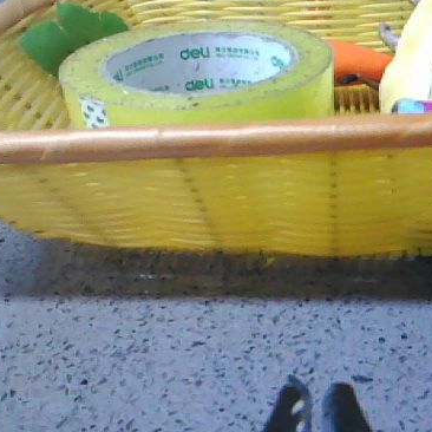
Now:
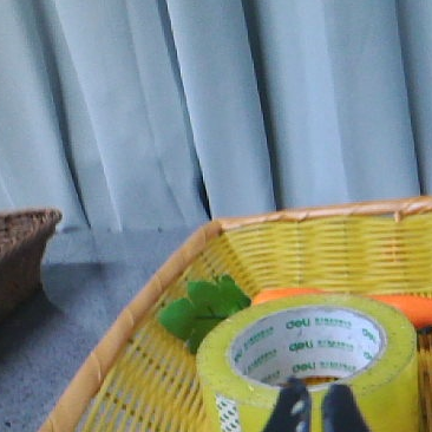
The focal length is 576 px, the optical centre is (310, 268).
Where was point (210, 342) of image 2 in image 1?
[79, 56]
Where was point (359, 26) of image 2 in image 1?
out of view
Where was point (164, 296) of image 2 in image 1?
[27, 20]
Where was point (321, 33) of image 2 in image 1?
out of view
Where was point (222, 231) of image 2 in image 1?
out of view
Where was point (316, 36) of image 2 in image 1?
out of view
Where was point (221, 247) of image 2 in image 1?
out of view
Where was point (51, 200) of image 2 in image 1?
out of view
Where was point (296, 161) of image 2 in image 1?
out of view
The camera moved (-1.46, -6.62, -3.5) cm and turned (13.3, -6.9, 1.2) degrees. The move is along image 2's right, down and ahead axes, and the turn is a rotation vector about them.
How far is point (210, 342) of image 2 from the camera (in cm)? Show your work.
Match in image 1: (79, 56)
Lens distortion: small
Corrected for the turn = (79, 56) rotated by (-13.3, 6.9, -1.2) degrees = (164, 207)
Shift in y = 207 - 342 = -135 px
Pixels from centre = 207 - 268 = -61 px
Depth = (focal length * move down - pixels from centre * move ahead) / shift = (576 * (-6.62) - (-61) * (-3.5)) / (-135) = (-3813.12 - 213.5) / (-135) = -4026.62 / (-135) = 29.8 cm
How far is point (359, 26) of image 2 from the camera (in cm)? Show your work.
Match in image 1: out of view, so can't triangulate
Depth ~ 55.6 cm
